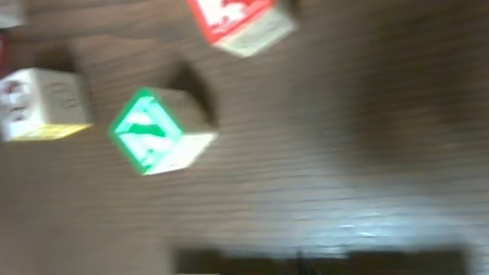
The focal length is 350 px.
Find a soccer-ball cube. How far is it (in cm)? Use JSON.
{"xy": [161, 132], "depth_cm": 15.3}
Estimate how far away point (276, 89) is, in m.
0.165
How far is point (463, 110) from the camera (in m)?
0.141
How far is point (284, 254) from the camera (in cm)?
17.4
